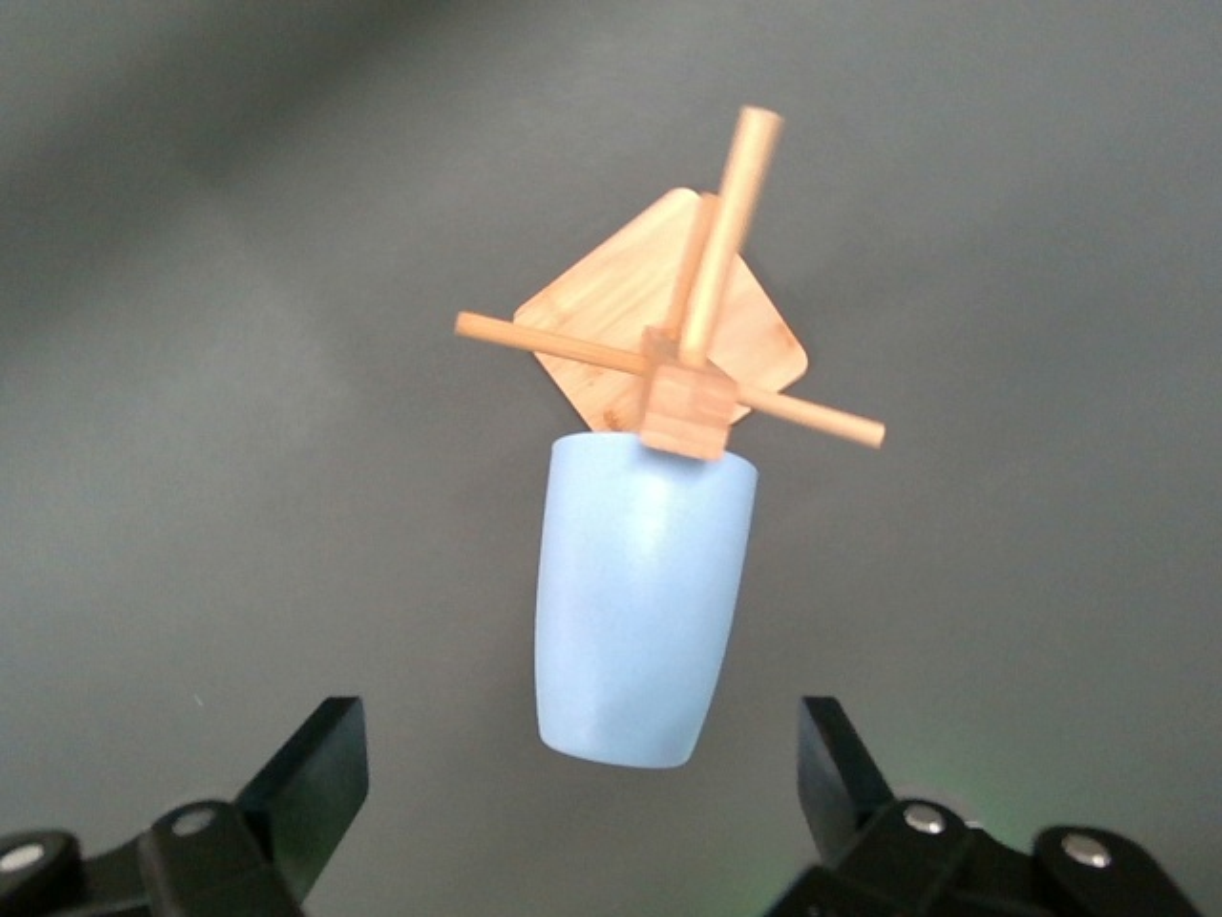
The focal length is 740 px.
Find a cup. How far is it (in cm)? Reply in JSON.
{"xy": [646, 526], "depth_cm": 23.4}
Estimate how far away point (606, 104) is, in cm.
51.1
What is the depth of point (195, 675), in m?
0.612
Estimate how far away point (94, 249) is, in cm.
54.0
